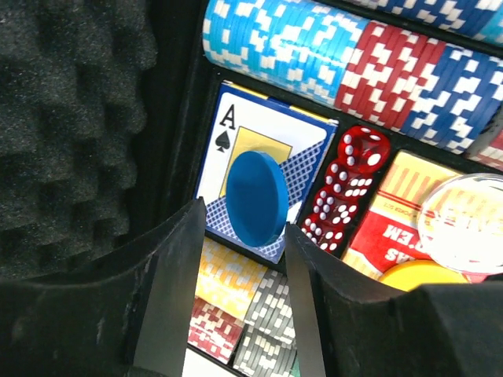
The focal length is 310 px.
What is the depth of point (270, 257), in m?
0.189
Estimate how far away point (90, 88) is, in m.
0.136
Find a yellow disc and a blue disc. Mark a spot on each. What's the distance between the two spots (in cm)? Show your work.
Yellow disc: pixel (407, 275), depth ≈ 15.9 cm
Blue disc: pixel (257, 192), depth ≈ 16.0 cm
Gap across the image ≈ 8.9 cm
Depth gap = 16.0 - 15.9 = 0.1 cm
Total distance = sqrt(gap across the image^2 + depth gap^2) = sqrt(8.9^2 + 0.1^2) = 8.9 cm
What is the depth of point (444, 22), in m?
0.119
